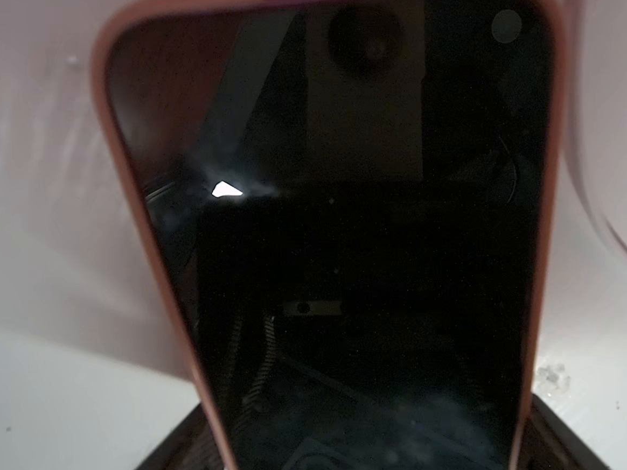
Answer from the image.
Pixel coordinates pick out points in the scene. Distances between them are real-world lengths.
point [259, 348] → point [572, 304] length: 3.4 inches
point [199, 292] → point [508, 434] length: 2.9 inches
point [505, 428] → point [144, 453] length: 4.2 inches
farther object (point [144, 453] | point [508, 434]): point [144, 453]
